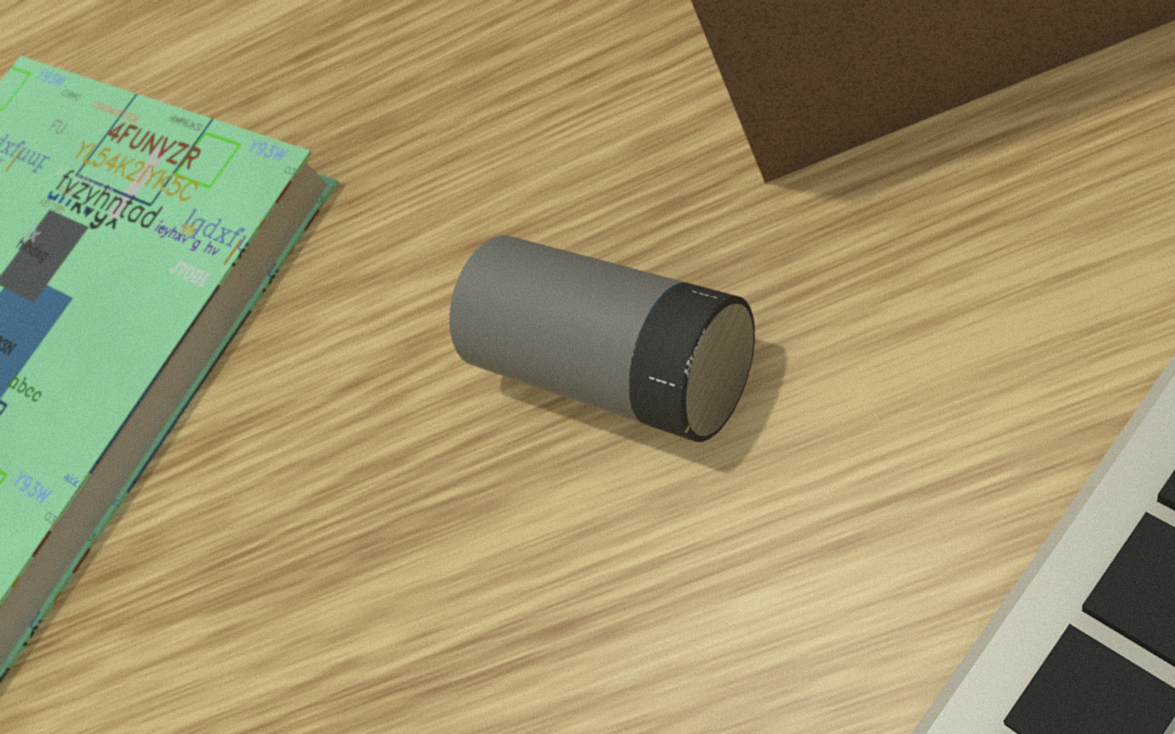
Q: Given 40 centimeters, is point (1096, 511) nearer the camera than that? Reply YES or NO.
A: YES
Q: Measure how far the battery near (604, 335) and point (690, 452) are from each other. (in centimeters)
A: about 2.9 centimeters
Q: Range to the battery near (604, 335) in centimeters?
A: about 19.4 centimeters
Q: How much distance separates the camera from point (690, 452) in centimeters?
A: about 20.7 centimeters
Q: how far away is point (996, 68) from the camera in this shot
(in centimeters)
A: about 21.2 centimeters
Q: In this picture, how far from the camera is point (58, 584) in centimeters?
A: about 24.6 centimeters
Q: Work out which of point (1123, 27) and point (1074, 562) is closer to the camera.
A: point (1074, 562)
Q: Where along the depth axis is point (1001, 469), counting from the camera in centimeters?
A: about 18.5 centimeters
